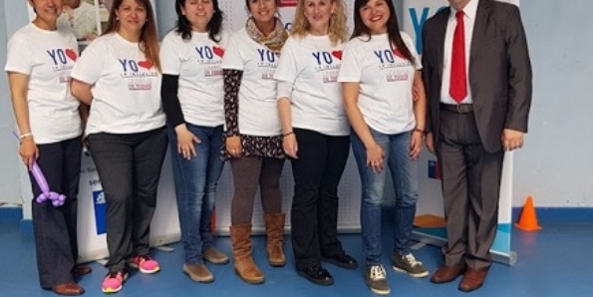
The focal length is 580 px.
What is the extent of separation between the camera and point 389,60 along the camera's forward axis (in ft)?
8.91

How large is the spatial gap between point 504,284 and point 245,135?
1.53 meters

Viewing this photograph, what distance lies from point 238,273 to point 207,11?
54.7 inches

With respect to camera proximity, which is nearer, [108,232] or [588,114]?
[108,232]

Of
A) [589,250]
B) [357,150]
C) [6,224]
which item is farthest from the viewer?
[6,224]

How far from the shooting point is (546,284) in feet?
9.77

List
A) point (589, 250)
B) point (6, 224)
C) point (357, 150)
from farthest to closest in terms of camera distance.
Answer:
point (6, 224), point (589, 250), point (357, 150)

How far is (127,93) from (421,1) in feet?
5.71

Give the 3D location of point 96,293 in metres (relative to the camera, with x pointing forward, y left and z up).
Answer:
(2.97, 1.03, -0.74)

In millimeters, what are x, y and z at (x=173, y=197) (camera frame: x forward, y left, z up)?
(3583, 762, -306)

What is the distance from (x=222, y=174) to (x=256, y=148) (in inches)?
31.0

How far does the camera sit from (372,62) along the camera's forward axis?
8.80 feet

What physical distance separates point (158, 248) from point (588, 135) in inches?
113

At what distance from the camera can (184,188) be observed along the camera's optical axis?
3.04 metres

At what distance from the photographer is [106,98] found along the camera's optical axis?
110 inches

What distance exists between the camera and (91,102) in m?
2.85

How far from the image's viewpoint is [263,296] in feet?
9.49

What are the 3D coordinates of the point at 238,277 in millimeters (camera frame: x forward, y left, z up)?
(3109, 311, -692)

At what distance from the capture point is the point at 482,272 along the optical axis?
2.98m

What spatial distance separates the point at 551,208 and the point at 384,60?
6.41 ft

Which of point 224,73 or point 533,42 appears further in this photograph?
point 533,42

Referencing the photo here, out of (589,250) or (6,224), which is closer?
(589,250)

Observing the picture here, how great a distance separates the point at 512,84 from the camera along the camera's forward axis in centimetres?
273
